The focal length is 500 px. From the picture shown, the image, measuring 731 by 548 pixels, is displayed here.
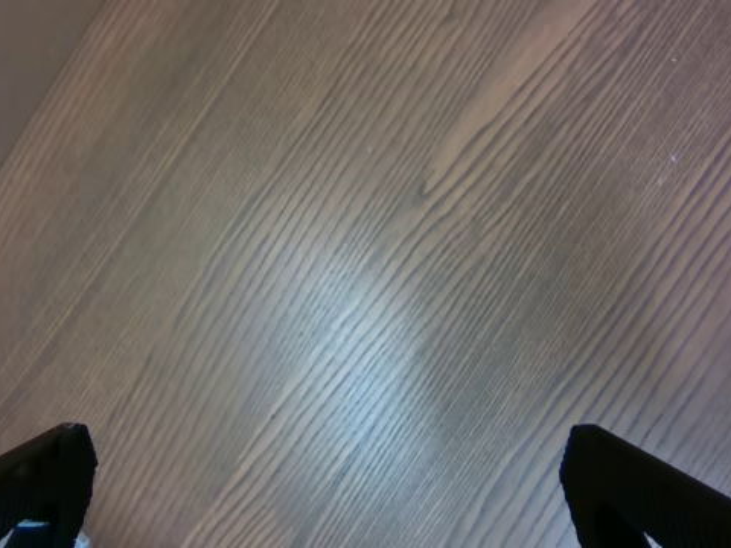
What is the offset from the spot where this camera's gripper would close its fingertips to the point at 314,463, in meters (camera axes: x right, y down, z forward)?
(-0.032, 0.117, 0.297)

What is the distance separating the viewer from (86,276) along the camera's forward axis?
0.438 m

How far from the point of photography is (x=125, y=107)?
17.76 inches

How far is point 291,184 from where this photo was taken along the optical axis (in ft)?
1.376

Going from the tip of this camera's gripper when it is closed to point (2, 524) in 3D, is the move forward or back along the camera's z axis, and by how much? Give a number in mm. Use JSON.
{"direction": "back", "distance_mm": 27}

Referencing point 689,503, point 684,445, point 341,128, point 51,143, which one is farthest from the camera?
point 51,143

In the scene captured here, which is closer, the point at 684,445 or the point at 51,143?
the point at 684,445

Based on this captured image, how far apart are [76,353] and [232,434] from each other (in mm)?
168

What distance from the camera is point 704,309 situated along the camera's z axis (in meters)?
0.367

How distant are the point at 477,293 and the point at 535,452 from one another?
12.3 cm

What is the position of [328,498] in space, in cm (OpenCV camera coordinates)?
(-3.0, 17.7, 38.7)

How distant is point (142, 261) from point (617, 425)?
0.404 metres

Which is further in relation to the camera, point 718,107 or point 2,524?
point 718,107

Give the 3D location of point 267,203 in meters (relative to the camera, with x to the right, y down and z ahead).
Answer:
(-0.085, -0.061, 0.421)

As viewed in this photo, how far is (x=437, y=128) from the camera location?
1.337 ft

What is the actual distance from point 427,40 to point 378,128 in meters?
0.085

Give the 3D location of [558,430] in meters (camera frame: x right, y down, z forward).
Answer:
(0.138, 0.113, 0.371)

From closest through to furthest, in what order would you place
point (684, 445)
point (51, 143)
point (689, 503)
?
point (689, 503) → point (684, 445) → point (51, 143)

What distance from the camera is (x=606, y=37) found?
39.7 centimetres

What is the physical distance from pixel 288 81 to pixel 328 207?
122 mm

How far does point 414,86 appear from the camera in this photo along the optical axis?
414mm

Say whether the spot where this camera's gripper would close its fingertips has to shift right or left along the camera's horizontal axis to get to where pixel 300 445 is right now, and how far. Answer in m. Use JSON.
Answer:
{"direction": "left", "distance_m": 0.044}

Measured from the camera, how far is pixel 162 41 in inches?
17.84

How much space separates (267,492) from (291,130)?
304 mm

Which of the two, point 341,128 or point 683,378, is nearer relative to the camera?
point 683,378

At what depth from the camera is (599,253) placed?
38.0cm

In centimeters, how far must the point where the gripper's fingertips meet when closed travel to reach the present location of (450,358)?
30.2
